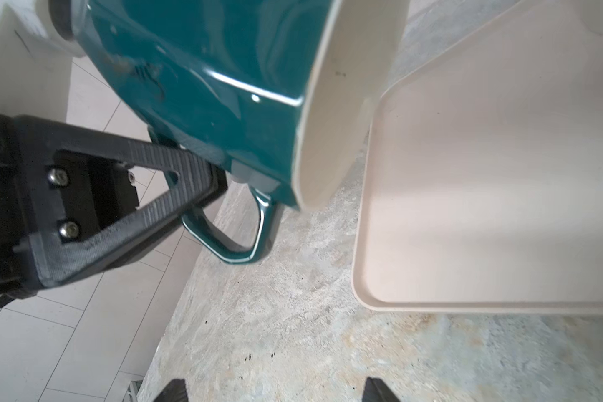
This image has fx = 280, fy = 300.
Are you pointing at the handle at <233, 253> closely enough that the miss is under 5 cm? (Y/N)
Y

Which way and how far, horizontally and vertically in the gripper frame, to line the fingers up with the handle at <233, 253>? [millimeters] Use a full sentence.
The alignment correction needed for the handle at <233, 253> in the gripper's frame is 17 mm left and 30 mm up.

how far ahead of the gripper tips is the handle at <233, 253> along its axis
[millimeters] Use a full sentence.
To be level with the handle at <233, 253>, the gripper must still advance 33 mm.

